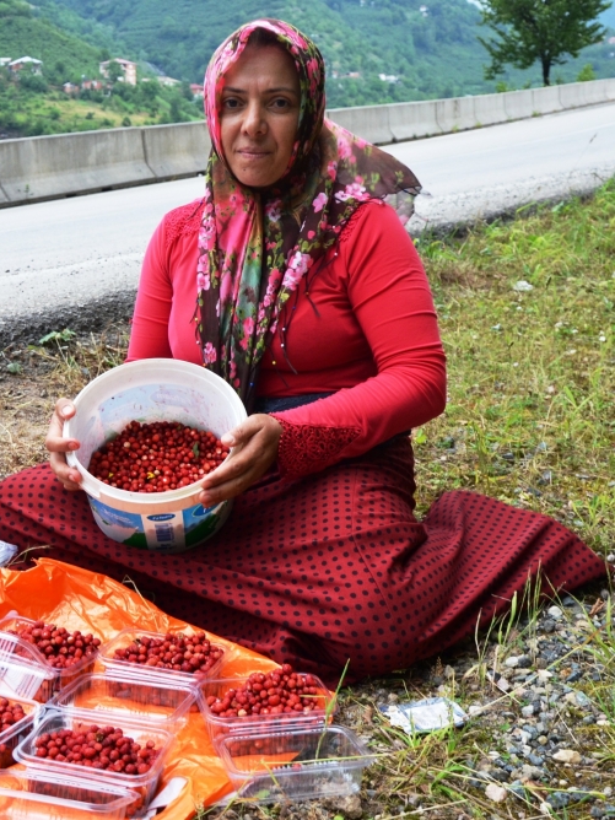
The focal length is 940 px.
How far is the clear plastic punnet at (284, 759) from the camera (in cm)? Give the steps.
Edge pixels: (225, 768), (373, 757)
Real size: about 30.5 cm
Size in the image = sqrt((373 - 225)^2 + (768 - 757)^2) = 148 px
Depth = focal length * real size / size in the image = 940 * 30.5 / 148 = 193.7 cm
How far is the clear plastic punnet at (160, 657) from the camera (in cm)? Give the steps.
Edge pixels: (102, 647), (222, 665)
Real size: about 28.9 cm
Size in the image = sqrt((222 - 102)^2 + (665 - 647)^2) = 121 px
Depth = focal length * real size / size in the image = 940 * 28.9 / 121 = 224.5 cm
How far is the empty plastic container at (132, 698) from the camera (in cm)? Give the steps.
Edge pixels: (68, 685), (190, 709)
Real size: about 29.2 cm
Size in the image = sqrt((190 - 68)^2 + (709 - 685)^2) = 124 px
Depth = focal length * real size / size in the image = 940 * 29.2 / 124 = 221.4 cm
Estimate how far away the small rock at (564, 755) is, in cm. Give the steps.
Edge pixels: (553, 754), (581, 760)
Real size: about 5.9 cm
Size in the image = sqrt((581 - 553)^2 + (760 - 754)^2) = 29 px
Depth = focal length * real size / size in the image = 940 * 5.9 / 29 = 191.2 cm
